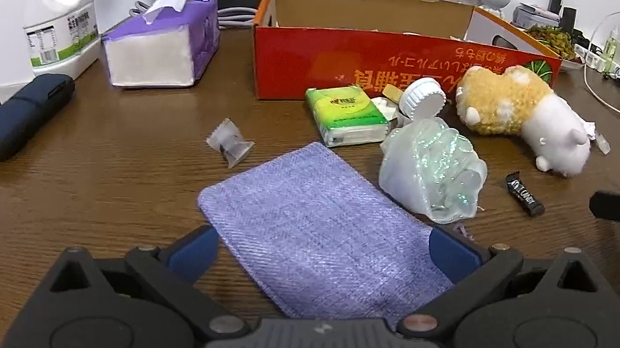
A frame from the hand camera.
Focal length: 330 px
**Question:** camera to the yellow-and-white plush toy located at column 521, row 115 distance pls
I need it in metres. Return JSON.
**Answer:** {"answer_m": 0.256}

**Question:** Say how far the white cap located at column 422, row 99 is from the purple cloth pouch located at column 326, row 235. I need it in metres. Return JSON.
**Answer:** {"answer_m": 0.152}

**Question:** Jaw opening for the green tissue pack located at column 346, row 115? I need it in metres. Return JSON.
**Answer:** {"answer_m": 0.053}

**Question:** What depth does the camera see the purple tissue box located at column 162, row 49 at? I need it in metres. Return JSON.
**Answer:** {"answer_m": 0.291}

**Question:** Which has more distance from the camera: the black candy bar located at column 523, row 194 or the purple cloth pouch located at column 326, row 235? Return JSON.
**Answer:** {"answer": "black candy bar"}

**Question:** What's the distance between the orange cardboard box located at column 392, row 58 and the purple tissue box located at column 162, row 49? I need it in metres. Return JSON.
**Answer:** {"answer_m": 0.223}

